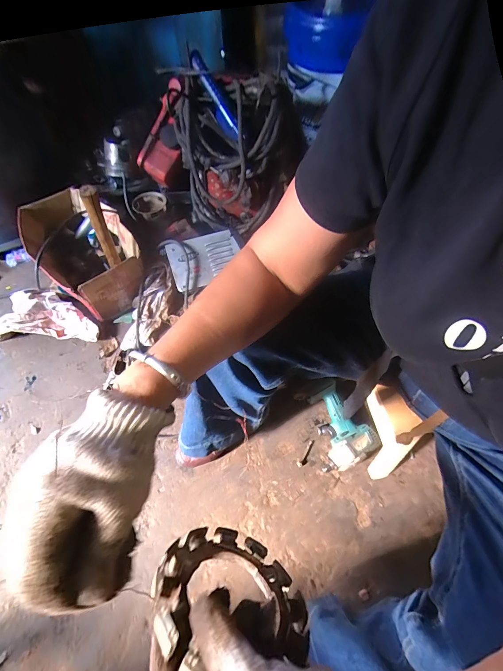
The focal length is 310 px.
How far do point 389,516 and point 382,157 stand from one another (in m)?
0.72

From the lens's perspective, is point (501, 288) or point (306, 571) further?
point (306, 571)

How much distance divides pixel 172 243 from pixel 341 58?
0.61m

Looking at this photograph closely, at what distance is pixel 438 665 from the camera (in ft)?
0.82

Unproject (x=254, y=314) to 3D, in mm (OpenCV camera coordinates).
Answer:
(3, -21, 310)

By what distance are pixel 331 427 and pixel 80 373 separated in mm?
677

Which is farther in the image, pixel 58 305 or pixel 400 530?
pixel 58 305

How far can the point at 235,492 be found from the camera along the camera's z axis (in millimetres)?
698

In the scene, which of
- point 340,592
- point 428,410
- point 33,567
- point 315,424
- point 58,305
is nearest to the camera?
point 33,567

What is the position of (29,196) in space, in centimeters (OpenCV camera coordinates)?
(-76.3, -47.9, 107.1)

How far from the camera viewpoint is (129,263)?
855mm

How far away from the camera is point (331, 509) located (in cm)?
67.8

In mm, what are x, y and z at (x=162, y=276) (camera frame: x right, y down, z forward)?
(-257, -170, 901)

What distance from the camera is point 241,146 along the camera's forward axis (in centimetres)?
79.0

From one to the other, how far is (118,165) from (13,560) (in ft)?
3.65

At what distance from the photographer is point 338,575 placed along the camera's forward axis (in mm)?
620

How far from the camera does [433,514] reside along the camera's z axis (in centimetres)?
66.5

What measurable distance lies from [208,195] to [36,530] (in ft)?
3.20

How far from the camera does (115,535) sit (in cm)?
19.6

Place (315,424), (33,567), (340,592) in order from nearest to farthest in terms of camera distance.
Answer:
(33,567) → (340,592) → (315,424)

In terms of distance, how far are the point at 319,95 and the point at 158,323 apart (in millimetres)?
742

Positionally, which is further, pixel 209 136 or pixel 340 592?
pixel 209 136

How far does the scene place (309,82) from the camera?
754 millimetres
